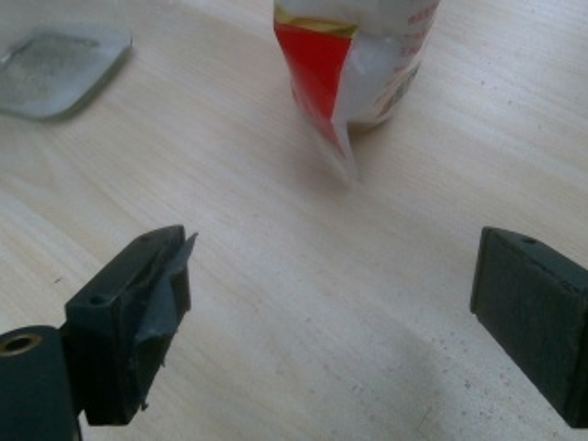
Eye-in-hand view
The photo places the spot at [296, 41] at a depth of 5 inches.
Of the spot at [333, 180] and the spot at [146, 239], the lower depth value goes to the spot at [146, 239].
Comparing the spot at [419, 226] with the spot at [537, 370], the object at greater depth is the spot at [419, 226].
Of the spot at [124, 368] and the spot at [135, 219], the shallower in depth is the spot at [124, 368].
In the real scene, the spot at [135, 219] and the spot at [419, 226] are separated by 4 inches, point to point.
